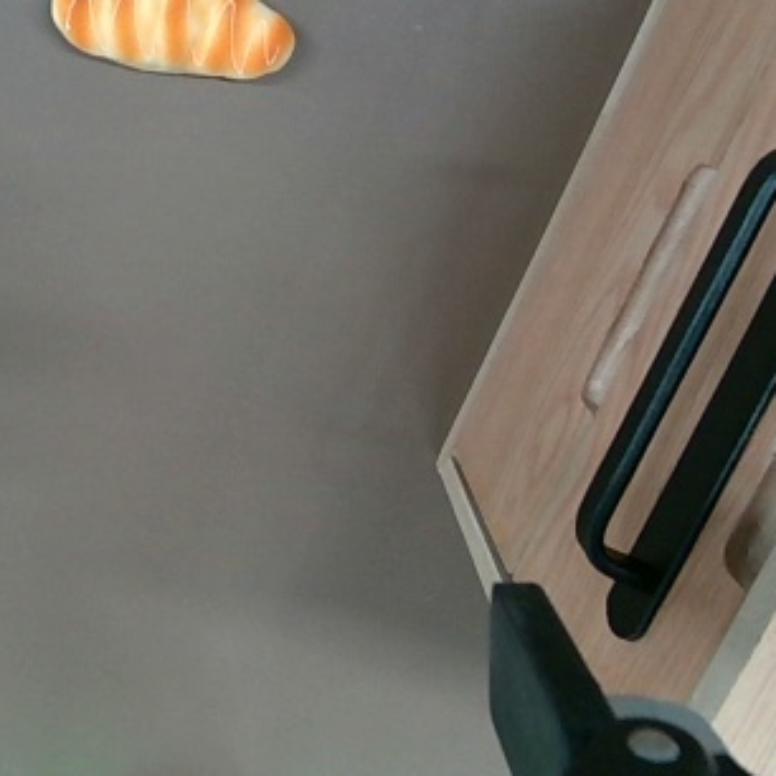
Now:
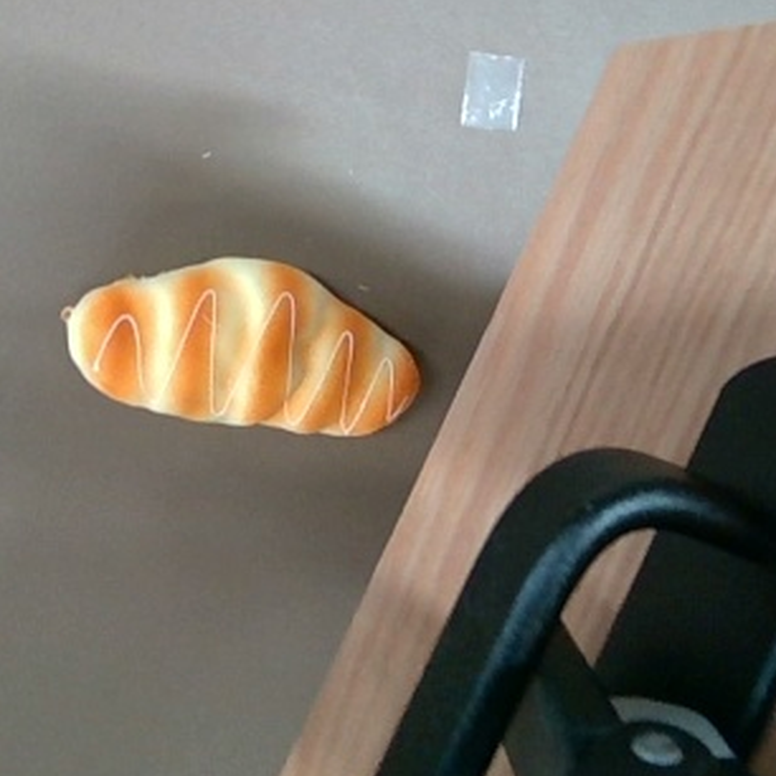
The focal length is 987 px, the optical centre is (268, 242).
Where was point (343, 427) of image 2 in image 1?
[236, 71]
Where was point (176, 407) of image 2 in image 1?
[119, 53]
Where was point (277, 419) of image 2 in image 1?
[188, 62]
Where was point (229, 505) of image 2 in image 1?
[173, 136]
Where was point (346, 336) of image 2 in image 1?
[229, 4]
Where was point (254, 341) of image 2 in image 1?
[164, 5]
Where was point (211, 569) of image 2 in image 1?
[164, 180]
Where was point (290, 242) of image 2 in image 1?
out of view
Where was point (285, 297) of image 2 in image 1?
out of view
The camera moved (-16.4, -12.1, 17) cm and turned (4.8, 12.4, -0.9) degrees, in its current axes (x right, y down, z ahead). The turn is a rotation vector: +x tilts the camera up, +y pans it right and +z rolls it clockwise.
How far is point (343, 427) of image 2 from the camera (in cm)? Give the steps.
Match in image 1: (236, 71)
Lens distortion: small
With the camera's turn undone = (236, 71) rotated by (-4.8, -12.4, 0.9) degrees = (21, 149)
Shift in x = 21 - 343 = -322 px
Pixels from centre = 21 - 268 = -247 px
Depth = (focal length · move right - pixels from centre · move ahead) / shift = (987 · (-16.4) - (-247) · 17) / (-322) = (-16186.8 - (-4199)) / (-322) = -11987.8 / (-322) = 37.2 cm
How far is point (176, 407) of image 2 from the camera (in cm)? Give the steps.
Match in image 1: (119, 53)
Lens distortion: small
With the camera's turn undone = (119, 53) rotated by (-4.8, -12.4, 0.9) degrees = (-105, 125)
Shift in y = 125 - 407 = -282 px
Pixels from centre = 125 - 242 = -117 px
Depth = (focal length · move down - pixels from centre · move ahead) / shift = (987 · (-12.1) - (-117) · 17) / (-282) = (-11942.7 - (-1989)) / (-282) = -9953.7 / (-282) = 35.3 cm
